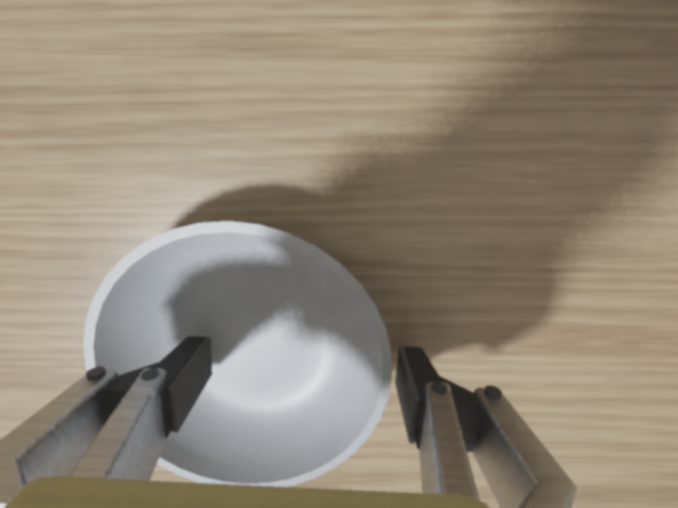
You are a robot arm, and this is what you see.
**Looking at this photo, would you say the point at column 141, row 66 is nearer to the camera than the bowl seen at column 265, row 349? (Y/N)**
Y

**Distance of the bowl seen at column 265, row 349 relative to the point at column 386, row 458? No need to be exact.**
My estimate is 7 cm.

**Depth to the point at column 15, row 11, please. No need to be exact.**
Maybe 10 cm.

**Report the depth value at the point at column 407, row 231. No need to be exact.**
12 cm or so.

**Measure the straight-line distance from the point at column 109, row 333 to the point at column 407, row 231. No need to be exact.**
Straight line: 10 cm.

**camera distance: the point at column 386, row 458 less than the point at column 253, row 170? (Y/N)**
N

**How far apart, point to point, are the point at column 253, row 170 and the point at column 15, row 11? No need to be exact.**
8 cm or so.

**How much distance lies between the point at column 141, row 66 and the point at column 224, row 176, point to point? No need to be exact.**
Just about 4 cm.

